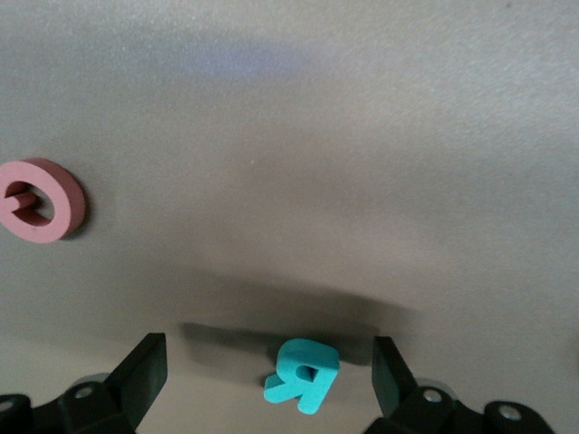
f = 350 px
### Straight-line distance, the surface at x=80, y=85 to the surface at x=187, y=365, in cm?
About 12.4 cm.

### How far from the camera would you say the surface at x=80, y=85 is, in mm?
About 119 mm.

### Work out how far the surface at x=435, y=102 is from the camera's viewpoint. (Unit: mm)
About 111 mm.

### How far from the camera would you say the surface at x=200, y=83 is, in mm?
About 115 mm.

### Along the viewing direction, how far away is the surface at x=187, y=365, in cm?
About 16.2 cm.

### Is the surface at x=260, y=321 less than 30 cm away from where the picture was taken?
Yes.

